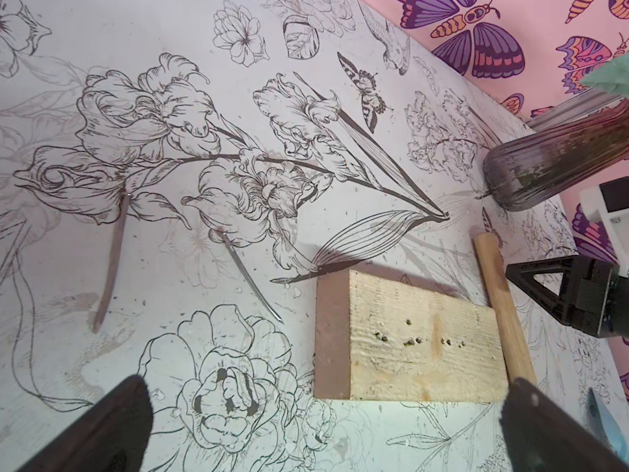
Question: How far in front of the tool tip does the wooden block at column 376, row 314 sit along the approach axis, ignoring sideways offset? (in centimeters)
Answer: Approximately 13.6 cm.

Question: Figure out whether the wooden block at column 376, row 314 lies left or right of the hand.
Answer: Right.

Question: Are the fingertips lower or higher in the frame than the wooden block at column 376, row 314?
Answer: Lower.

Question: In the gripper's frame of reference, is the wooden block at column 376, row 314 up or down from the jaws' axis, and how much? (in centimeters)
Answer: 10.6 cm down.

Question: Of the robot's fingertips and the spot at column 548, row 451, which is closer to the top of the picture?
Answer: The robot's fingertips.

